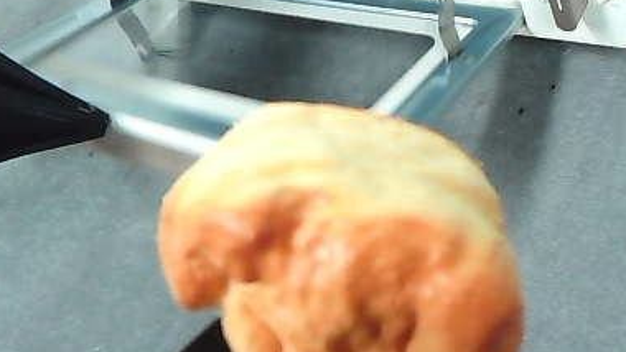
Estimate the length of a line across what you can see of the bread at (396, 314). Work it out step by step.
Physical size ≈ 3.5 cm
Endpoints: (221, 314), (523, 314)
Size in the image = 523 - 221 = 302 px
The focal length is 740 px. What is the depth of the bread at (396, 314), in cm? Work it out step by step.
Distance = focal length · physical size / size in the image = 740 · 3.5 / 302 = 8.6 cm
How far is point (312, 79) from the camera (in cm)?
48.1
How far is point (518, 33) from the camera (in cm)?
41.1
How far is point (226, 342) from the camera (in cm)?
9.8
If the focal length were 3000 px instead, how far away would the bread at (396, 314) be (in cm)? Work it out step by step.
Distance = focal length · physical size / size in the image = 3000 · 3.5 / 302 = 34.8 cm
